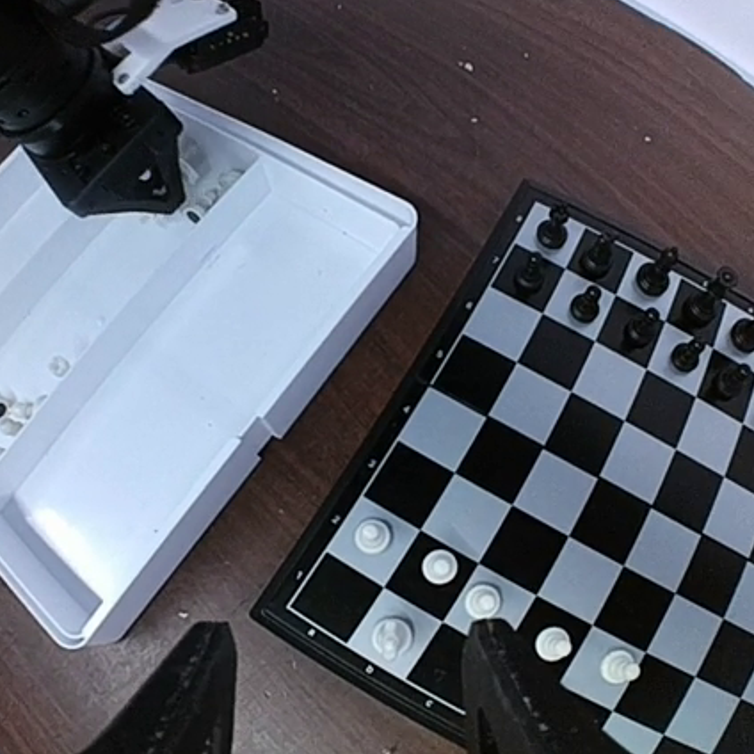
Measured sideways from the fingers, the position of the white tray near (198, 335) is 82 mm to the left.
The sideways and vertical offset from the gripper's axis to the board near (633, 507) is 139 mm to the right and 95 mm down.
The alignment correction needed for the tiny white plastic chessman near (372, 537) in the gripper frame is 13 mm to the right and 106 mm down.
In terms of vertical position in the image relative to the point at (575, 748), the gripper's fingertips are further up.
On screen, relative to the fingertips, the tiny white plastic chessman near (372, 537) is higher.
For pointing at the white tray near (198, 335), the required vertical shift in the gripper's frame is down.
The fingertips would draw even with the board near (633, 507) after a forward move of 141 mm.
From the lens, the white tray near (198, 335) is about 335 mm away.
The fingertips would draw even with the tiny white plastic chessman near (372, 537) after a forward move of 142 mm.
